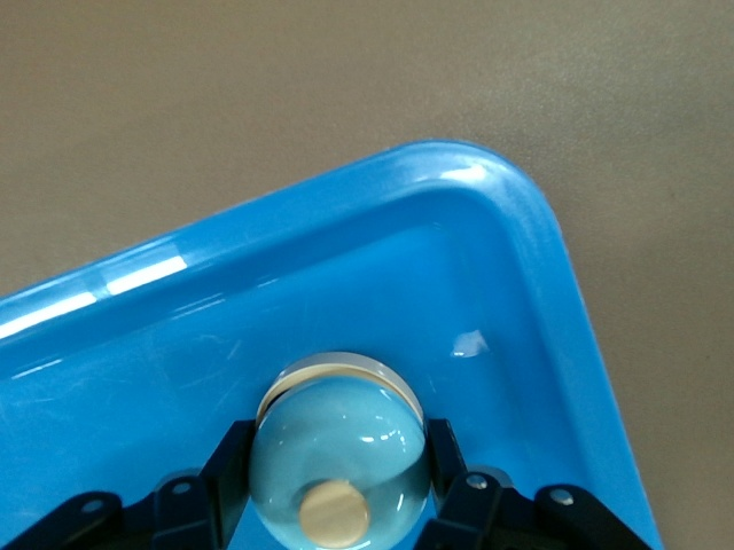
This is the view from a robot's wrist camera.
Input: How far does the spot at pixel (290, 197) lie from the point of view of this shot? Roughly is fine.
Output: About 12 cm
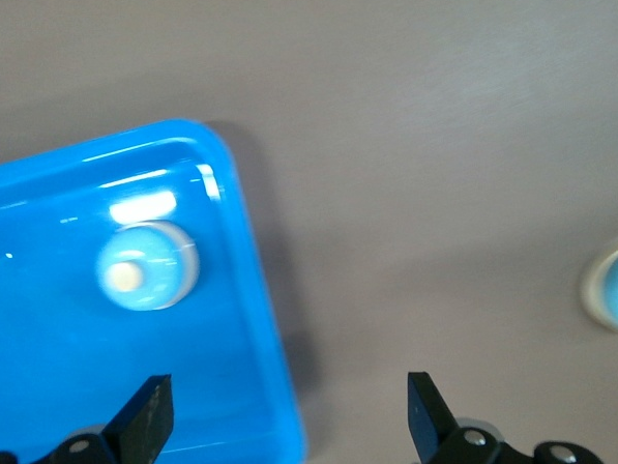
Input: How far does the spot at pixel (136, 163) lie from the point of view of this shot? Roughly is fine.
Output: About 27 cm
